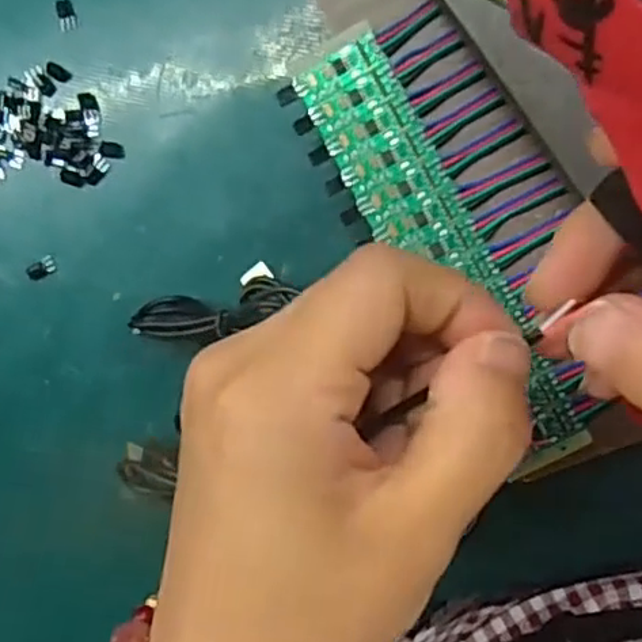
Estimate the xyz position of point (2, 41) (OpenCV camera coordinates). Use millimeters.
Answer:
(-131, -115, 333)

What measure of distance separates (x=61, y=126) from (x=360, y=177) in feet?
0.435

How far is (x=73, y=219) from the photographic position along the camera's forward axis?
332mm

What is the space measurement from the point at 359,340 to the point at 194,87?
197mm

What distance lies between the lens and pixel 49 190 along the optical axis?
33.2cm

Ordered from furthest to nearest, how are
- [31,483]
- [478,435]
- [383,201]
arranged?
[31,483], [383,201], [478,435]

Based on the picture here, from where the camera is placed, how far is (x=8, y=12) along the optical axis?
0.334 meters

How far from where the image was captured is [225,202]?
1.063 ft

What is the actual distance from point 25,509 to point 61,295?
0.335 feet

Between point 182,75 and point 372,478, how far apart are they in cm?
21.3

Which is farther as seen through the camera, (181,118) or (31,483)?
(31,483)

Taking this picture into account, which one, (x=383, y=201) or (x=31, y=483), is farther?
(x=31, y=483)

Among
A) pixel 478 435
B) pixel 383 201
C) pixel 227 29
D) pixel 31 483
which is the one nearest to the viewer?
pixel 478 435

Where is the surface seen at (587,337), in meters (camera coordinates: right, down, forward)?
(0.059, 0.004, 0.170)

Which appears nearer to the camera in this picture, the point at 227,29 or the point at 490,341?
the point at 490,341

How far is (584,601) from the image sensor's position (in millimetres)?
332

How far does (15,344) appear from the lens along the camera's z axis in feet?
1.124

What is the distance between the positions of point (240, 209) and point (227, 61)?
5.9cm

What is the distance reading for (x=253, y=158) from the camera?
321 millimetres

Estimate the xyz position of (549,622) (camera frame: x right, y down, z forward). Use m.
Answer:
(0.100, 0.132, 0.337)

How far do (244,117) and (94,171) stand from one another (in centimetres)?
6.6

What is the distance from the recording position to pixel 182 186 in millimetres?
325

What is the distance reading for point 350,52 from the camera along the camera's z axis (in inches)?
10.79
